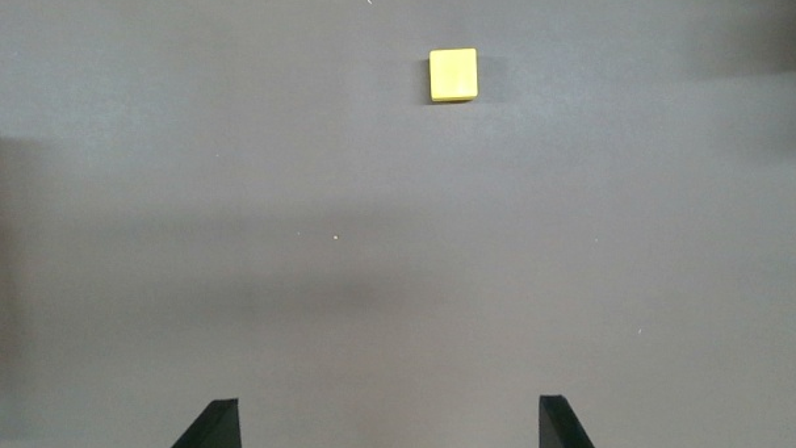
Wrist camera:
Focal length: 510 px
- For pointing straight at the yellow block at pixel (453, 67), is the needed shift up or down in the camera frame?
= up
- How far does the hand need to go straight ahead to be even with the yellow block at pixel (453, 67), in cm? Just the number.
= 40.0
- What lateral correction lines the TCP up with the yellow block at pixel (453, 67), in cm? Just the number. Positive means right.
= 4.7
